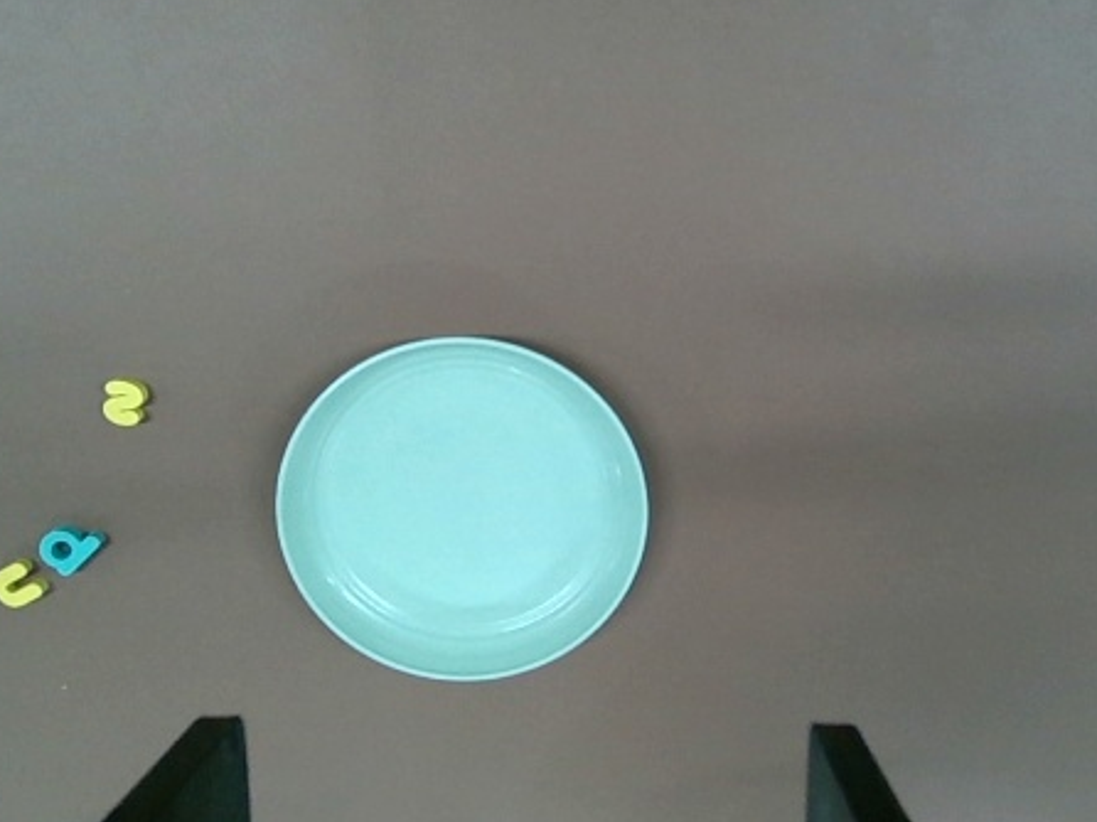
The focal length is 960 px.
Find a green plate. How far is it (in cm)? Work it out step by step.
Position in the image: (463, 508)
Edges: (276, 509), (650, 509)
Size in pixels = 650 − 276 = 374 px
Physical size ≈ 19.9 cm
Depth = focal length × physical size ÷ size in pixels = 960 × 19.9 ÷ 374 = 51.1 cm
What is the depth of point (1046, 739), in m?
0.594
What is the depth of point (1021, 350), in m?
0.524
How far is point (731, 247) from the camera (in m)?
0.502
